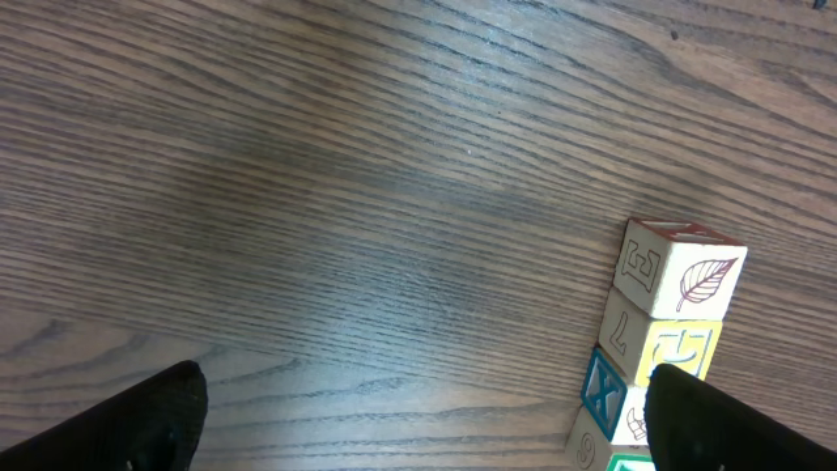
Which way should I jog the tool to line it up with the white block @ column 682, row 261, left or right? Right.
What distance along the pointing axis separates the jaws from the white block @ column 682, row 261? (Unit: cm) 6.1 centimetres.
